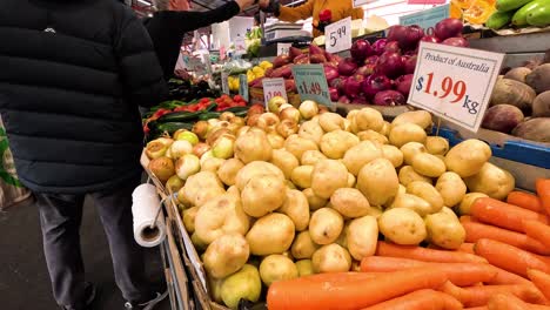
> How far does the carrot at [448, 268] lie from the point of view of this shot? Answer in a sentence.
Along the camera's viewing axis, the carrot at [448, 268] is 0.492 m out.
> What's the distance to the yellow potato at [491, 182] from the camera position? Answer in a sentence.
The camera's distance to the yellow potato at [491, 182] comes out to 0.604 m.
